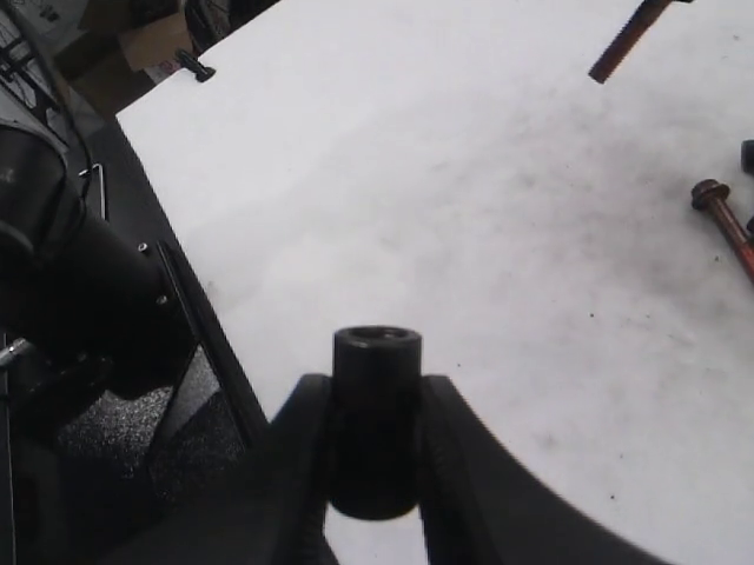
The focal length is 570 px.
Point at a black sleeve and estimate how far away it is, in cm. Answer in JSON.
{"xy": [377, 353], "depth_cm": 10.5}
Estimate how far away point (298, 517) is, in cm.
7.0
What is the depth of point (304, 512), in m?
0.075
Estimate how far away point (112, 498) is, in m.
0.370
